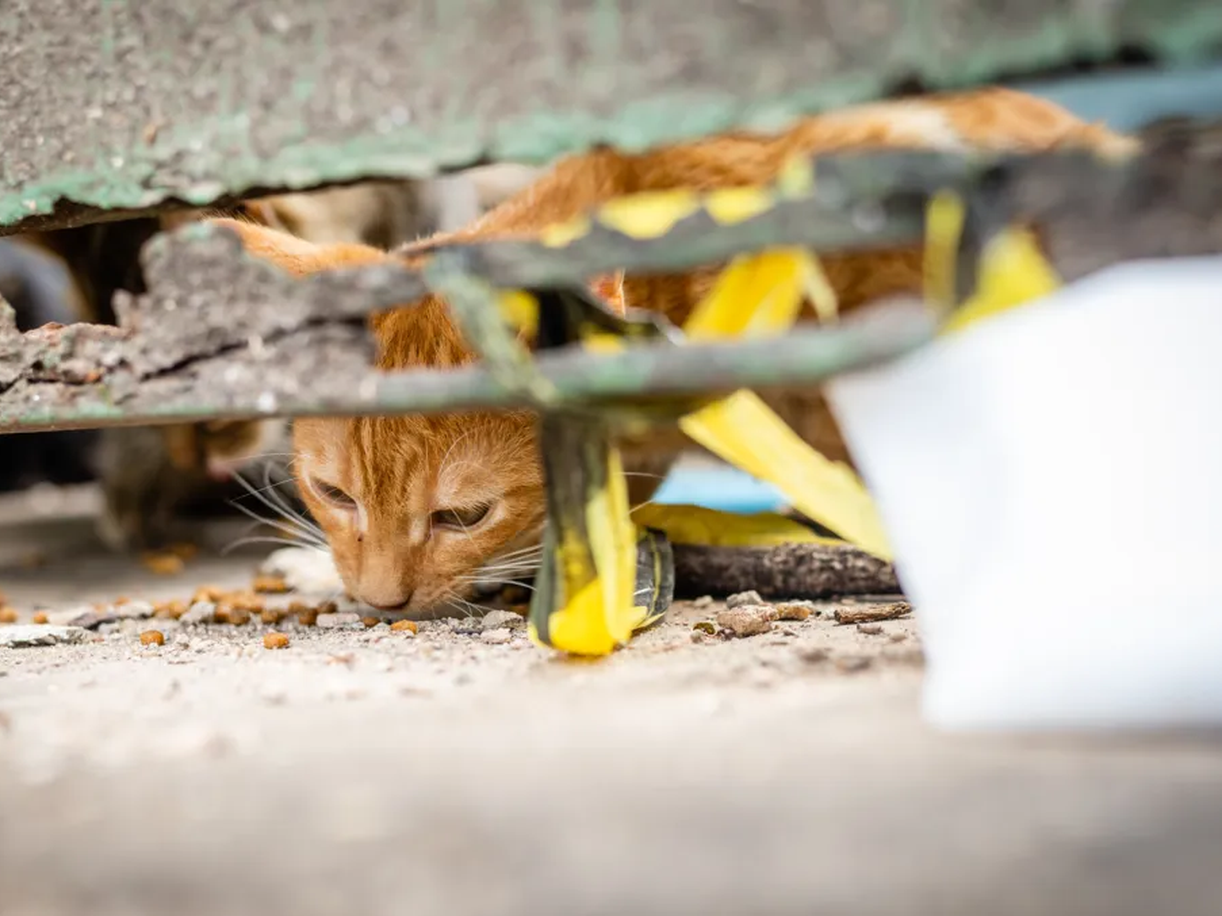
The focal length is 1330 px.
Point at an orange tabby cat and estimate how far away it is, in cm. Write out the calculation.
Location: (489, 462)
Edges: (313, 513), (1000, 89)
Size in the image = √((1000 - 313)² + (513 - 89)²) = 807 px
Real size ≈ 31.0 cm
Depth = focal length × real size / size in the image = 1330 × 31.0 / 807 = 51.1 cm
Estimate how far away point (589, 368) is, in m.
0.351
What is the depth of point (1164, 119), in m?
0.342
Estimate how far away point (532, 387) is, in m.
0.354
